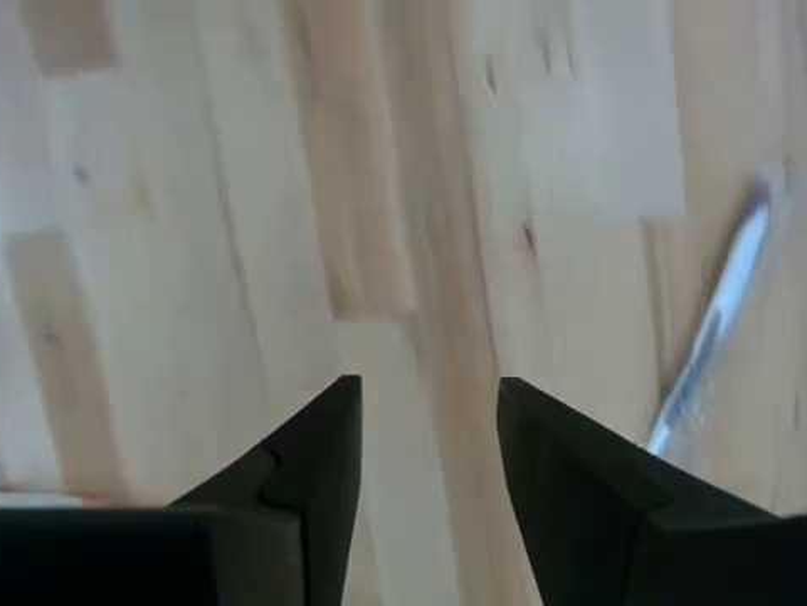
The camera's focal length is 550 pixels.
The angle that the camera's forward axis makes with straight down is 10°.
